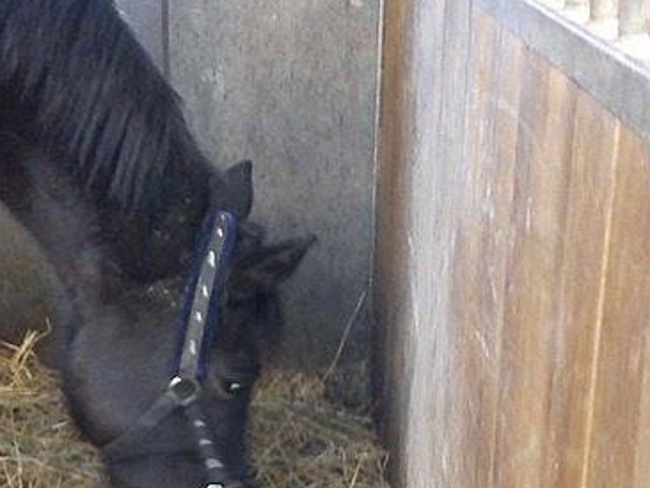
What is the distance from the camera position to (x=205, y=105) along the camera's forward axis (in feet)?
9.49

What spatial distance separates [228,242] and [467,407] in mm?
567

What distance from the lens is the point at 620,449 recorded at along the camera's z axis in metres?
0.83

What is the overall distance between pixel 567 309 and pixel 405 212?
128cm

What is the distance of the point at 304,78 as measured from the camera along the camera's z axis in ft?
9.42

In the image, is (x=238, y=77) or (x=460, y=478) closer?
(x=460, y=478)

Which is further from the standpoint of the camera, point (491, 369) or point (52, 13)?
point (52, 13)

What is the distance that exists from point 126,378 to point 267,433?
0.86m

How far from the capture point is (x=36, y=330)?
3.08m

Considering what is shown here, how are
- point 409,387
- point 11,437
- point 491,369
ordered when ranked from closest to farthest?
point 491,369 → point 409,387 → point 11,437

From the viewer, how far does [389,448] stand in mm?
2525

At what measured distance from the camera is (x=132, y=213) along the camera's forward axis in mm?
1866

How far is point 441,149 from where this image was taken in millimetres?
1752

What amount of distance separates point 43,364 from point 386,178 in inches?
40.1

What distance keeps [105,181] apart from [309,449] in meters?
1.04

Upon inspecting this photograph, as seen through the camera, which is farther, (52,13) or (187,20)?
(187,20)

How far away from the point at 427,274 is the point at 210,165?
0.41 m

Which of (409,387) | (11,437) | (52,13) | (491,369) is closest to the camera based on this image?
(491,369)

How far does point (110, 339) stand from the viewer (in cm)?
189

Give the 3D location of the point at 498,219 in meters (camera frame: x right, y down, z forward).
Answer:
(0.19, -0.03, 1.28)

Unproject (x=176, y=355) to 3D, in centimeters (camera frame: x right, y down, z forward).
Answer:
(-24, 18, 187)

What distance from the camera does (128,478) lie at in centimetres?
193

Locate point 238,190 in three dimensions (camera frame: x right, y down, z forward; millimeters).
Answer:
(-139, -85, 1901)
